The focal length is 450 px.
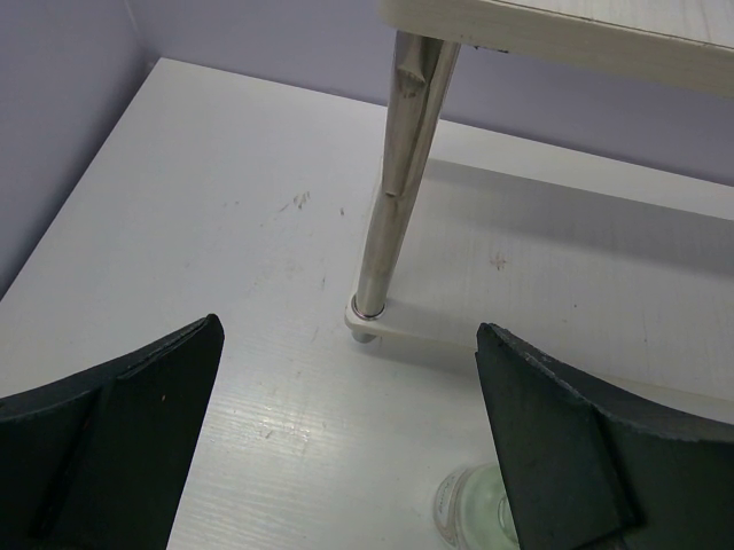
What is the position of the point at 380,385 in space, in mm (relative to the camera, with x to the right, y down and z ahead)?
(14, 101, 423)

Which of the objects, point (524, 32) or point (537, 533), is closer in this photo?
point (537, 533)

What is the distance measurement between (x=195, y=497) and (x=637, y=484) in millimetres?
390

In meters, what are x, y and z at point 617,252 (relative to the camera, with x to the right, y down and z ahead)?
(0.245, -0.025, 0.432)

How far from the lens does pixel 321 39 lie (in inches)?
20.63

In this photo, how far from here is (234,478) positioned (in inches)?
14.92

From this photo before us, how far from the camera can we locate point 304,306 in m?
0.452

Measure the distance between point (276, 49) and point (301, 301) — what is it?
1.060ft

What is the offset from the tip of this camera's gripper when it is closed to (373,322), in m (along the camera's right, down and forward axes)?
(0.013, 0.020, 0.232)

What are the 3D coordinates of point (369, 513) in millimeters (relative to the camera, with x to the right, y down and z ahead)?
(4, 198, 375)

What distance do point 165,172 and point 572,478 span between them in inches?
20.88

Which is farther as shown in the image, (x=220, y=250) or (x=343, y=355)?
(x=220, y=250)

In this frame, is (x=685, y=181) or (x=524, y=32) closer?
(x=524, y=32)

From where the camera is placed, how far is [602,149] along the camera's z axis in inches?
22.56

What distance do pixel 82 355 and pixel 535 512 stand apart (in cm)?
43.7

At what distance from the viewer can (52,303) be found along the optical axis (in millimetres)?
434

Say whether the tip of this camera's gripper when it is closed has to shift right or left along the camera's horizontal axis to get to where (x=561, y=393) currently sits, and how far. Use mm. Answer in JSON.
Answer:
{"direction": "right", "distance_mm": 44}

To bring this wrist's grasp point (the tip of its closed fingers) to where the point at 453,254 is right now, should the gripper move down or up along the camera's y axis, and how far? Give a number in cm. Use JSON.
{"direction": "up", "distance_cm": 3.9}

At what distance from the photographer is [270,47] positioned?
0.548 metres

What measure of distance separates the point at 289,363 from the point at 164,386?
0.320 m

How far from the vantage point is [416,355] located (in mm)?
438

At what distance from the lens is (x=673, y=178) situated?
0.568 m

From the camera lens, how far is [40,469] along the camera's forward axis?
7.0 centimetres

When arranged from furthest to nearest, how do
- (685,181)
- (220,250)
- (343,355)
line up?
(685,181)
(220,250)
(343,355)

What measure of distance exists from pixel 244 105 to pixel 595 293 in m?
0.459

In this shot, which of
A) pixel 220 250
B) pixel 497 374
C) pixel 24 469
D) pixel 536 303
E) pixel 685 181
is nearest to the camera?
pixel 24 469

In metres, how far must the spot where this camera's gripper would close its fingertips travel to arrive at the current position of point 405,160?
0.095
